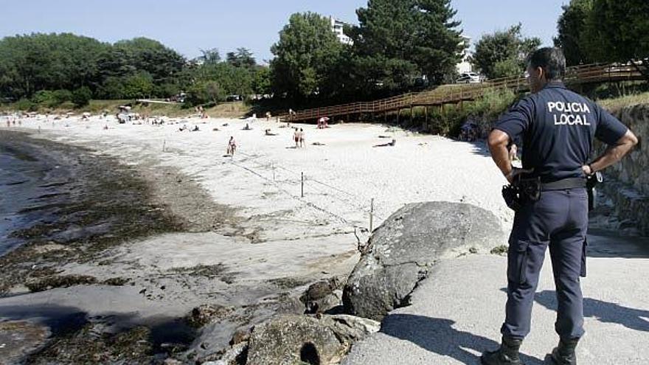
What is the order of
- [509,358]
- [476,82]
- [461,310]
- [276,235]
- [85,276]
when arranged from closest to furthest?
[509,358] → [461,310] → [85,276] → [276,235] → [476,82]

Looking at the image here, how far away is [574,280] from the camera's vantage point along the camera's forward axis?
4113mm

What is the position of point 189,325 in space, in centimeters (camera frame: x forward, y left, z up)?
(886, 217, -230)

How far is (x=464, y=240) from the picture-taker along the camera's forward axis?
7.38 m

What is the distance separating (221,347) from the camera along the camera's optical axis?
23.9 ft

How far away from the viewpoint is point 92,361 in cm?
778

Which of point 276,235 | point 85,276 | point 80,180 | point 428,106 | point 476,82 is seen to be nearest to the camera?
point 85,276

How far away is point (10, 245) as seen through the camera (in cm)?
1492

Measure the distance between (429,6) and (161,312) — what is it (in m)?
44.6

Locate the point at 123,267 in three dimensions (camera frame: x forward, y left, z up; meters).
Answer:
(12.28, 4.49, -1.89)

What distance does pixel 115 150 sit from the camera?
39.7 meters

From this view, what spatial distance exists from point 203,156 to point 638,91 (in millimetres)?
21701

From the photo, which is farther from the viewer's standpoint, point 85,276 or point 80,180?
point 80,180

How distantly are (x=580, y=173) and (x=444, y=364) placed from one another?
1826mm

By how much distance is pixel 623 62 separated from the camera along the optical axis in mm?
24859

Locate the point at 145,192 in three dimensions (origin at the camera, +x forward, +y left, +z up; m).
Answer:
(21.78, 7.08, -0.41)

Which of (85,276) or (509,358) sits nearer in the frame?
(509,358)

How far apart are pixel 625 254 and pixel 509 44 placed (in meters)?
42.0

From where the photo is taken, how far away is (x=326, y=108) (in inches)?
1921

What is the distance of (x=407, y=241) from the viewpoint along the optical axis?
23.3ft

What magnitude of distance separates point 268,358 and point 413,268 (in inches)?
91.7

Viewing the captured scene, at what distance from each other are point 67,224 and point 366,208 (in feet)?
30.2

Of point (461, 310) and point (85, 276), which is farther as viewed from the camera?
point (85, 276)
